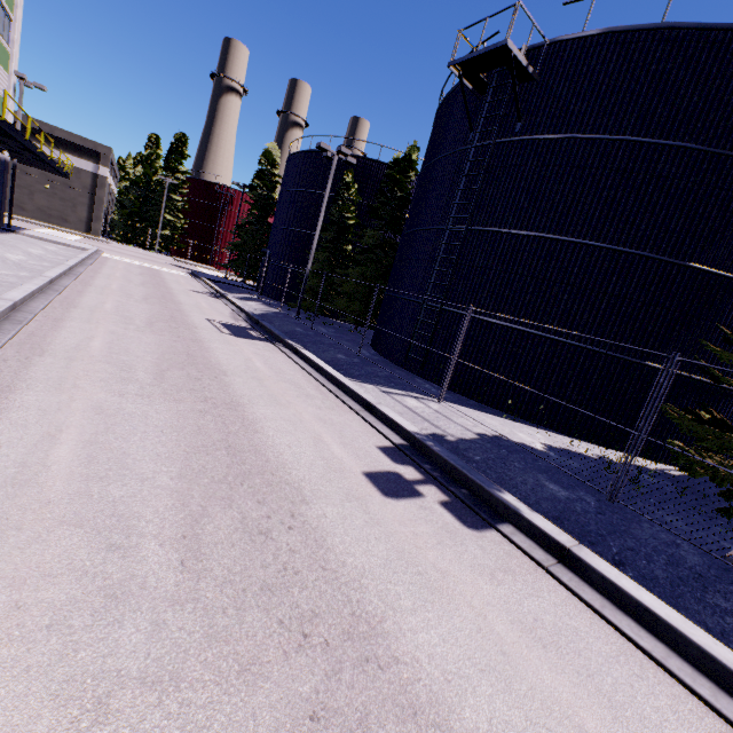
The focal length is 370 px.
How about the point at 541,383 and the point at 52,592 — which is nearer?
the point at 52,592

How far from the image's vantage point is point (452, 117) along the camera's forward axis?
15.6m

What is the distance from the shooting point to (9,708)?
2.05m

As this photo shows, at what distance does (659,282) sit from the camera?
36.5ft

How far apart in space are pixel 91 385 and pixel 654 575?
372 inches

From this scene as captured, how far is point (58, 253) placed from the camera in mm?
23734

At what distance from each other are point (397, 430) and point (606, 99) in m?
12.1

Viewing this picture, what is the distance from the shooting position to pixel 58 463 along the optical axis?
13.5ft

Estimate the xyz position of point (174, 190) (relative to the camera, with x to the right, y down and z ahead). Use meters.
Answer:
(-28.15, -25.80, 53.78)

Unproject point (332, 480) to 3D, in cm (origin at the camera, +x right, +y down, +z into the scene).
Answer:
(-50, 169, 543)

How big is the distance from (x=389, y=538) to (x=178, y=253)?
64829 millimetres

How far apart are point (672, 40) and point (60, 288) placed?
67.2ft

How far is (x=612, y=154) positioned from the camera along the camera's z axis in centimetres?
1120

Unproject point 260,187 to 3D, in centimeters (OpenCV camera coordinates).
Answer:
(-1106, -1871, 3825)

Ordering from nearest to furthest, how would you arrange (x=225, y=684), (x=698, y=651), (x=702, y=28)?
(x=225, y=684)
(x=698, y=651)
(x=702, y=28)

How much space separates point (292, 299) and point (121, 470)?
1065 inches

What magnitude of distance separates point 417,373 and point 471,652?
12207mm

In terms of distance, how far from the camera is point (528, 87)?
12617 millimetres

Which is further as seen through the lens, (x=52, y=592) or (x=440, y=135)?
(x=440, y=135)

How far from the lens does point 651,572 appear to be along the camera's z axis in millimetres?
5555

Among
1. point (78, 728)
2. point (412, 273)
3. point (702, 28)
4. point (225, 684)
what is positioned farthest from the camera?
point (412, 273)

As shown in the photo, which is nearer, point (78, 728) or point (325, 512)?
point (78, 728)

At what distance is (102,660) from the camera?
2.40 metres
